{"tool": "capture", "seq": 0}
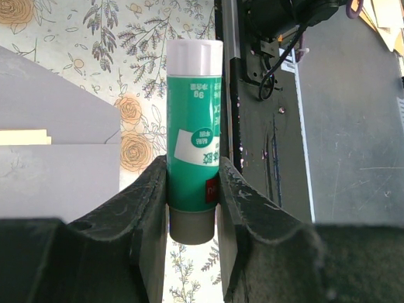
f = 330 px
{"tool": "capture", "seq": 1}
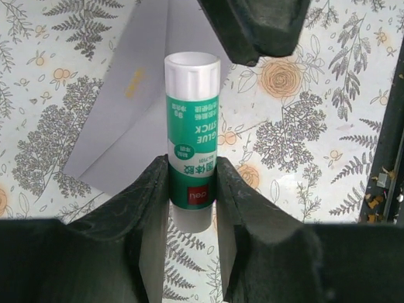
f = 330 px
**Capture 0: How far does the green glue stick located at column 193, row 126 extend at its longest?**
0.072m

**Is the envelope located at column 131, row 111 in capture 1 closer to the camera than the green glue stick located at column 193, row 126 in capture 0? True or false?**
false

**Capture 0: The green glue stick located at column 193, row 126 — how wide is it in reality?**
0.019m

